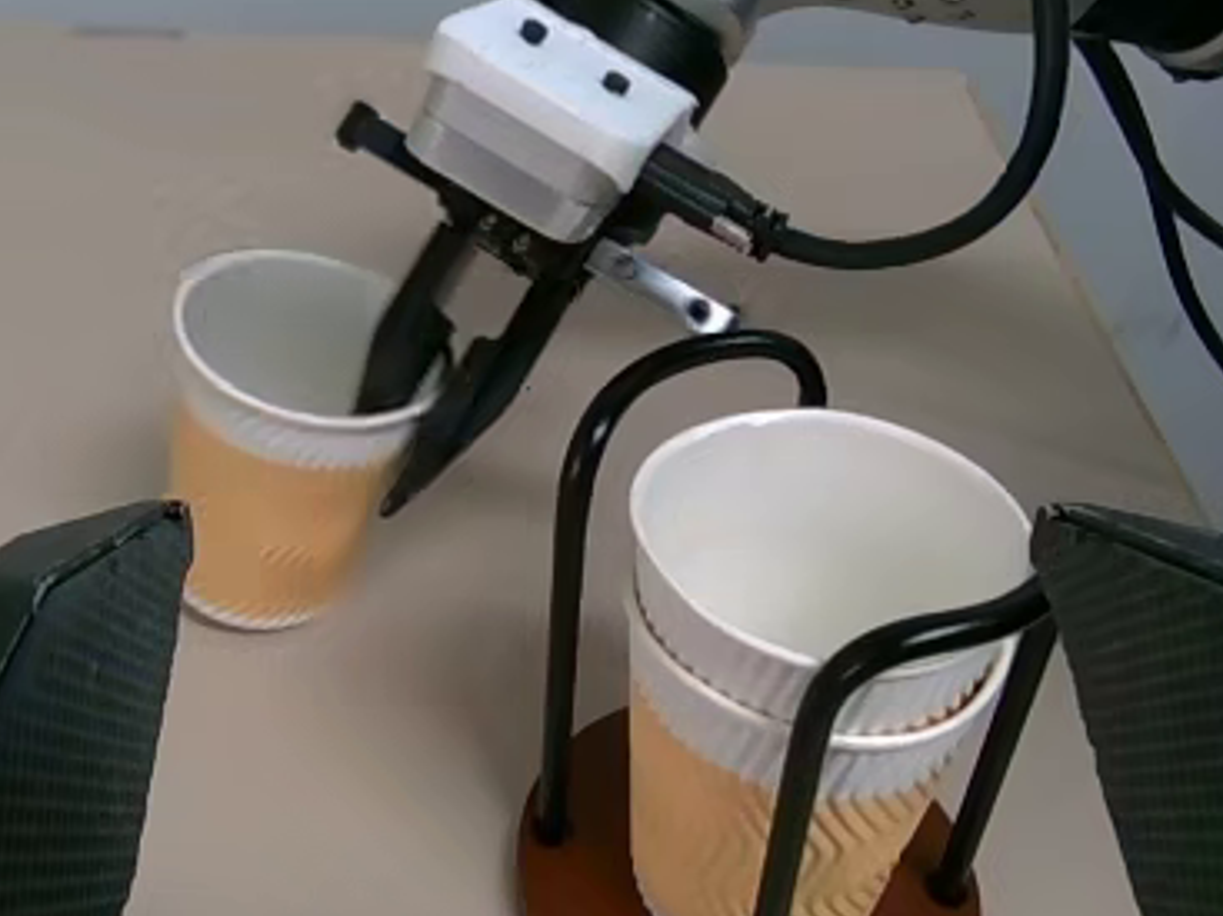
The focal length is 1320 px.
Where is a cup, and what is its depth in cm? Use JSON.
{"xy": [284, 474], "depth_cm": 32.4}
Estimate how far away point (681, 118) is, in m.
0.28
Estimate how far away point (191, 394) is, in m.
0.32
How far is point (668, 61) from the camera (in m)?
0.31
